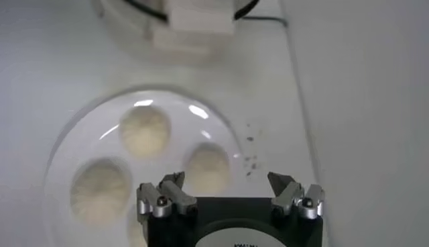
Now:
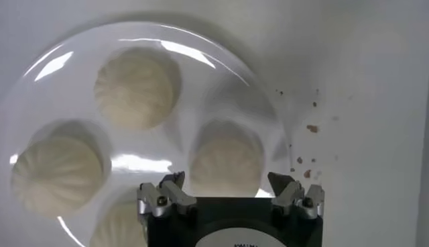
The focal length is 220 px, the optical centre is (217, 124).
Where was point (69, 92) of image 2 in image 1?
[100, 138]
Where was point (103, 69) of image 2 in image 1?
[126, 120]
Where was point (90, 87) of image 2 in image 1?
[114, 133]
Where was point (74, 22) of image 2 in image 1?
[97, 93]
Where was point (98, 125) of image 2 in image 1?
[121, 159]
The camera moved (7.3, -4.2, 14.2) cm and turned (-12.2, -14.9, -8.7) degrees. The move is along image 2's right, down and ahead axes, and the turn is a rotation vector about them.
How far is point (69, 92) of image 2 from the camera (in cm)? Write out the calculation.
Match in image 1: (100, 138)
Lens distortion: small
With the camera's turn undone = (100, 138) rotated by (12.2, 14.9, 8.7) degrees = (167, 79)
Shift in x = 167 - 69 = 98 px
Pixels from centre = 167 - 217 = -50 px
Depth = (focal length * move right - pixels from centre * move ahead) / shift = (220 * 7.3 - (-50) * 14.2) / 98 = (1606 - (-710)) / 98 = 2316 / 98 = 23.6 cm
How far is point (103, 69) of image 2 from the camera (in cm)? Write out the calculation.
Match in image 1: (126, 120)
Lens distortion: small
With the camera's turn undone = (126, 120) rotated by (12.2, 14.9, 8.7) degrees = (191, 65)
Shift in x = 191 - 103 = 88 px
Pixels from centre = 191 - 217 = -26 px
Depth = (focal length * move right - pixels from centre * move ahead) / shift = (220 * 7.3 - (-26) * 14.2) / 88 = (1606 - (-369.2)) / 88 = 1975.2 / 88 = 22.4 cm
